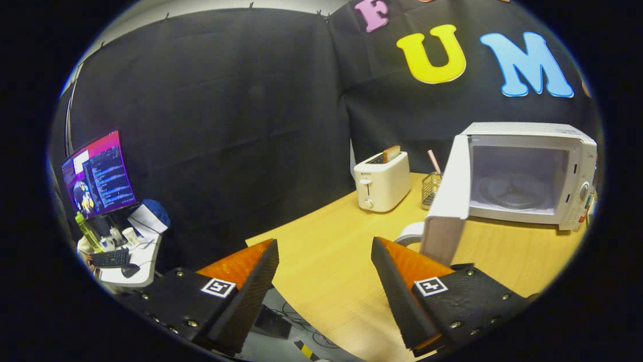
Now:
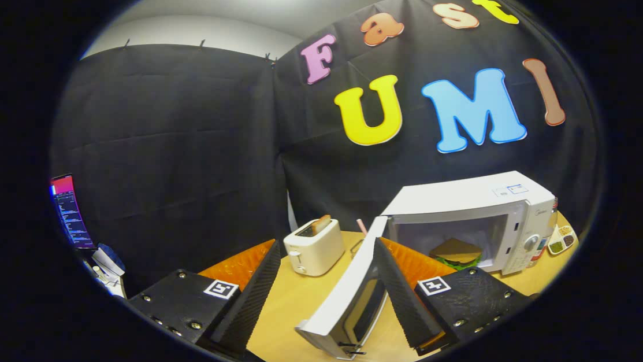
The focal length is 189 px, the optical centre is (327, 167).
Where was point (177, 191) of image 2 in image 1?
[239, 131]
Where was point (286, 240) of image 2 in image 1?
[356, 168]
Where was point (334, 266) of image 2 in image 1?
[402, 202]
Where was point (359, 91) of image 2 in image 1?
[420, 36]
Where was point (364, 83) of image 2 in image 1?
[424, 30]
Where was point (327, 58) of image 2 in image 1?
[383, 10]
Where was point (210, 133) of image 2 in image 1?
[272, 76]
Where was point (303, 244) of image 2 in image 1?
[376, 170]
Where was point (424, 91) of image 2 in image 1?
[483, 39]
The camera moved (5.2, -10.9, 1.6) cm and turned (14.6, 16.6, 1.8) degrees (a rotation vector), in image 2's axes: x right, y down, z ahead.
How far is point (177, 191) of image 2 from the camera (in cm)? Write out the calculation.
In image 1: (239, 131)
Lens distortion: too large to triangulate
Depth by eye ~ 63.7 cm
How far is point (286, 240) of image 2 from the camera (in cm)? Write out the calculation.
In image 1: (356, 168)
Lens distortion: too large to triangulate
Depth by eye ~ 51.9 cm
